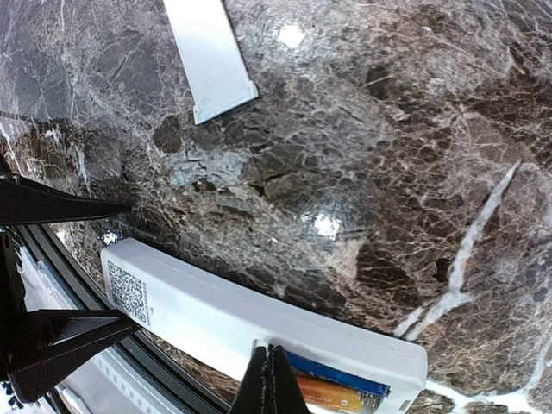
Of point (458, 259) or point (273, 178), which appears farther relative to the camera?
point (273, 178)

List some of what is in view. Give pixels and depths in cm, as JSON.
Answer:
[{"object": "orange-red battery", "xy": [341, 398], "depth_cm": 8.8}, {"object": "blue battery", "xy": [345, 375], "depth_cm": 8.6}]

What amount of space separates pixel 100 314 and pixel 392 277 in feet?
0.467

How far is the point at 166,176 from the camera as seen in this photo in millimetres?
122

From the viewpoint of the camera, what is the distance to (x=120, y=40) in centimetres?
11.6

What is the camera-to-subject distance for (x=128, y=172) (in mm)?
133

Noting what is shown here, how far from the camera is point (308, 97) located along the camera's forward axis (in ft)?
0.287

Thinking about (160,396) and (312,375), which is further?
(160,396)

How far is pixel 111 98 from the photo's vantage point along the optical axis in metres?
0.127

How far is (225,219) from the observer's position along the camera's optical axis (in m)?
0.113

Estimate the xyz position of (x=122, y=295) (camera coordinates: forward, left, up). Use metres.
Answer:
(0.127, 0.071, -0.042)

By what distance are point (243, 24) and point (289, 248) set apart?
8.1 cm

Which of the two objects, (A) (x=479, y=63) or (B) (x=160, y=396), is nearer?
(A) (x=479, y=63)

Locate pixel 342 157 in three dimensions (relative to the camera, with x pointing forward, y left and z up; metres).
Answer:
(0.088, -0.023, 0.015)

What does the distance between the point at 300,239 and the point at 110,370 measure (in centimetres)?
23.6

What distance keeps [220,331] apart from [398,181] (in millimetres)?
80

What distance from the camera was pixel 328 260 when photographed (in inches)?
3.89

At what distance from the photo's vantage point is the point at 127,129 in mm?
127
